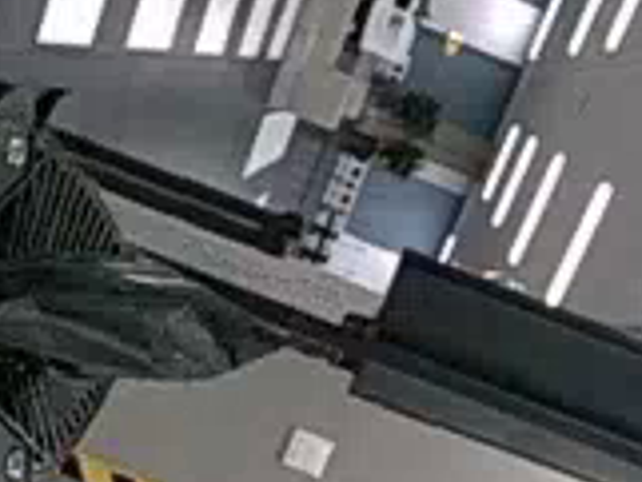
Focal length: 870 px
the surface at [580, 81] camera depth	29 ft
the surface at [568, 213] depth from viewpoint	23 ft
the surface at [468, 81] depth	37 ft
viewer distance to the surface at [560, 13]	37 ft
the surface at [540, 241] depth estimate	25 ft
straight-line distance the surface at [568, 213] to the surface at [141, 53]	15 ft
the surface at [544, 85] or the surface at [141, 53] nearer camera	the surface at [141, 53]
